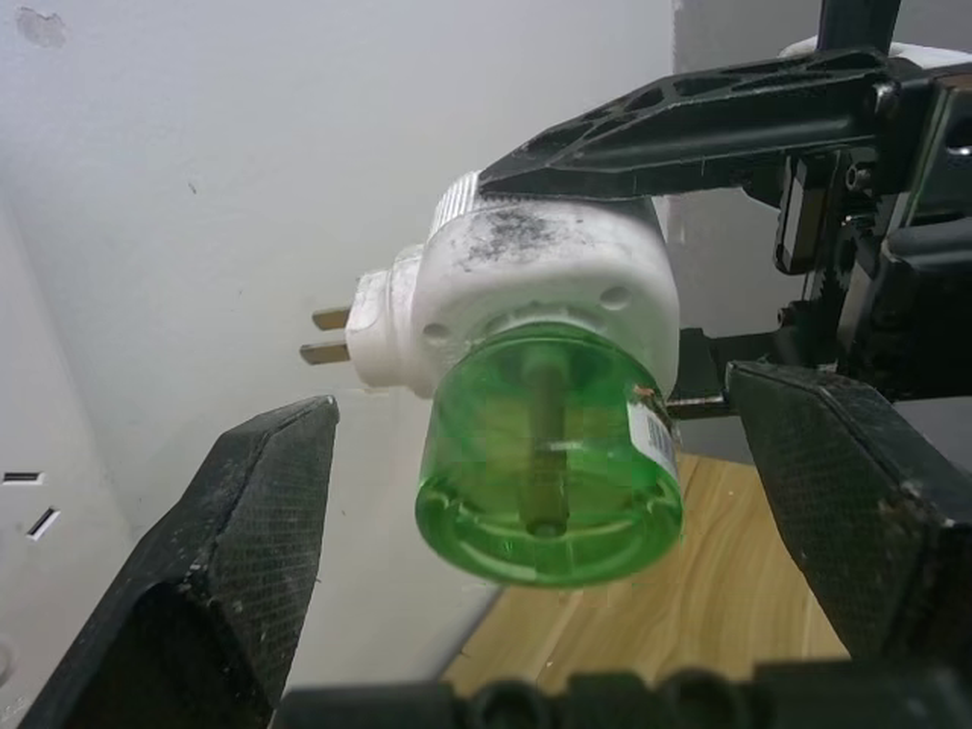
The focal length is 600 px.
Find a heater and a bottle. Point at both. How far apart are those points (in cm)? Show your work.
Heater: pixel (530, 281), depth ≈ 9.7 cm
Bottle: pixel (550, 462), depth ≈ 8.4 cm
Offset in the image plane ≈ 2.7 cm
Depth offset = 9.7 - 8.4 = 1.3 cm
Total distance = √(offset in the image plane² + depth offset²) = √(2.7² + 1.3²) = 3.0 cm
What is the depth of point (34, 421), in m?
0.17
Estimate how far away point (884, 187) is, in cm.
10.3
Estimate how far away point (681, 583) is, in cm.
42.3
